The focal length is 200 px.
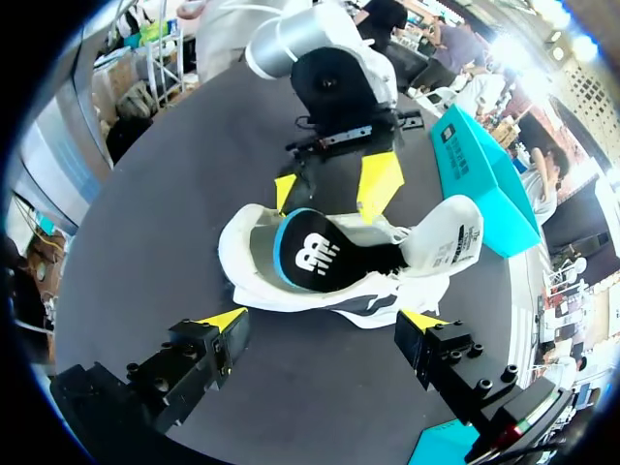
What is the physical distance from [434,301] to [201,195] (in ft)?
1.113

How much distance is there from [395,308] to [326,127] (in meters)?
0.202

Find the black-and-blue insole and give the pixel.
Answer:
(310,253)

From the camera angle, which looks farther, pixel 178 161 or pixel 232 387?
pixel 178 161

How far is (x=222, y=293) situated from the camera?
0.206m

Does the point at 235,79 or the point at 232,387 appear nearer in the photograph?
the point at 232,387

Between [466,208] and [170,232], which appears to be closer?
[466,208]

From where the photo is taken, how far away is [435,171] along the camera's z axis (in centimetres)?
43.4

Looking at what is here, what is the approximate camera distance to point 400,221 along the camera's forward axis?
1.072ft

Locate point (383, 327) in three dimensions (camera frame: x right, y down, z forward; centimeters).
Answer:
(8.0, 12.0, 24.6)

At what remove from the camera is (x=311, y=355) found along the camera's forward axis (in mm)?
209

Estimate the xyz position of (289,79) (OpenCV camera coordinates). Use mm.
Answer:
(-93, -427, 423)

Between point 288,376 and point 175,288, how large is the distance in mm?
165

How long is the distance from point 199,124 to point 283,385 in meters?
0.434

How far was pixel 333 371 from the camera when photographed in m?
0.207

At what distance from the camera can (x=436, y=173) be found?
431 mm

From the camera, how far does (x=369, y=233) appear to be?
18.2cm

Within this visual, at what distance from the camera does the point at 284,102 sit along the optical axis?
0.371 m
